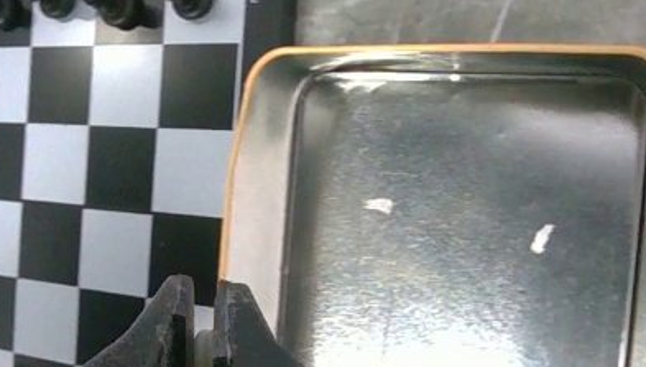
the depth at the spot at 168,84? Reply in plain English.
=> It's about 266 mm away.
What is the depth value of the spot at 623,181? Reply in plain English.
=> It's 230 mm away.
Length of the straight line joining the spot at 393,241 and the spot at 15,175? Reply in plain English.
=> The distance is about 158 mm.
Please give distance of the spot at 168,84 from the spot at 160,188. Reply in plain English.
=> 39 mm
